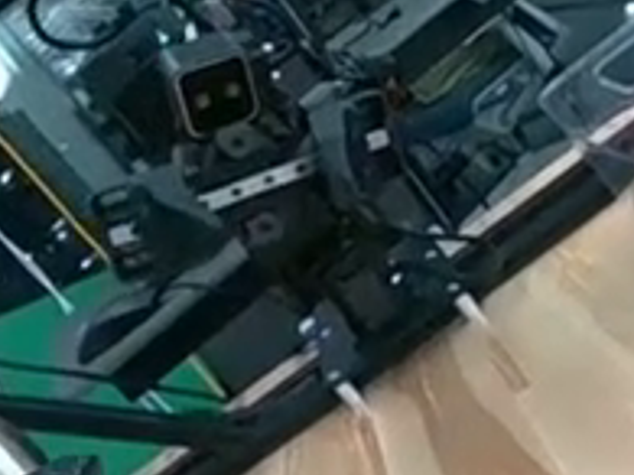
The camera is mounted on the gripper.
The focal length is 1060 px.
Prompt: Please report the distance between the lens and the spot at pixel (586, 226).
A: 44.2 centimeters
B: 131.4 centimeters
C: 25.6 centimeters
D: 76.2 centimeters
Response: D

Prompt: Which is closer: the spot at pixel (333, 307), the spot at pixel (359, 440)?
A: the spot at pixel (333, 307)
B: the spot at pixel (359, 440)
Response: B

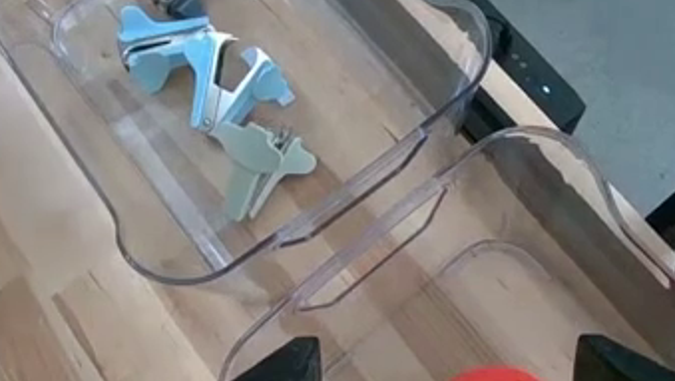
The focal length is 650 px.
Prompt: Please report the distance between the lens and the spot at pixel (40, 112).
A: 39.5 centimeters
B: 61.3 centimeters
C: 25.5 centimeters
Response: A

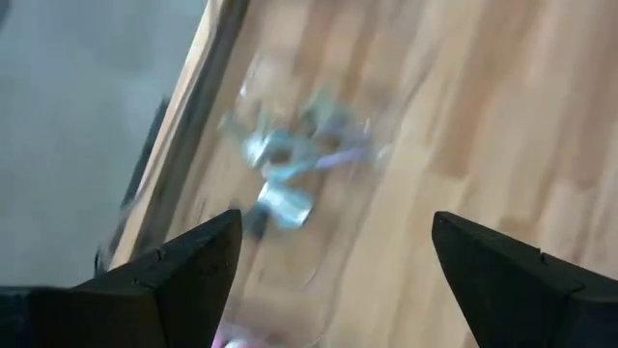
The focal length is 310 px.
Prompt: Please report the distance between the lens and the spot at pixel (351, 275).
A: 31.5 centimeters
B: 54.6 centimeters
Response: A

